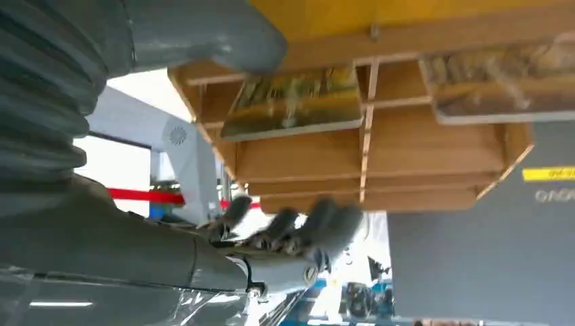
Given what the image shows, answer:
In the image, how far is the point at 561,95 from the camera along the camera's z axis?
10.4cm

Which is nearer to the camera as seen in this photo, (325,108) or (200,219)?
(325,108)

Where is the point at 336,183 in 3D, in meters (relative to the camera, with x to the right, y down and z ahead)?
(0.043, 0.016, 0.257)

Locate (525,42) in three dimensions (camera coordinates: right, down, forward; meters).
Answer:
(0.107, -0.055, 0.131)

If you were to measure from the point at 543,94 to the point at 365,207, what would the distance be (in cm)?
18.3

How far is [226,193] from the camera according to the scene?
2007 mm

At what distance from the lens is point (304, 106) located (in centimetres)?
12.3

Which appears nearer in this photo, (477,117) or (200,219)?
(477,117)

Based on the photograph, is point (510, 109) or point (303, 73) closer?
point (510, 109)

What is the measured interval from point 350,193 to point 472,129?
112mm

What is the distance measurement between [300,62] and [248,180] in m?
0.12

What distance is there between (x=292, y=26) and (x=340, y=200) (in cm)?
17.1

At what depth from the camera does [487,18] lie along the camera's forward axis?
0.14m

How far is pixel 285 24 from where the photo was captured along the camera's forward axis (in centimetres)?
15.4

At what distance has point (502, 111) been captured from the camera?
10.4 cm

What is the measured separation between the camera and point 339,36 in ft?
0.49

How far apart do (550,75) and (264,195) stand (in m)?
0.20

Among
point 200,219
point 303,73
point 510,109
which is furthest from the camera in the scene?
point 200,219

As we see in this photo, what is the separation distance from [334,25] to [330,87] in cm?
4.1

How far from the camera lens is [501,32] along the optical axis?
0.440ft

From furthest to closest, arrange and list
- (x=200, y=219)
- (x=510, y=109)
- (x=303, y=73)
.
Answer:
(x=200, y=219)
(x=303, y=73)
(x=510, y=109)

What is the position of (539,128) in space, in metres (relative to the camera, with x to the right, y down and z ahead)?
(0.292, -0.043, 0.337)

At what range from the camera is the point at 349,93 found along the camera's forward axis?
0.408 ft
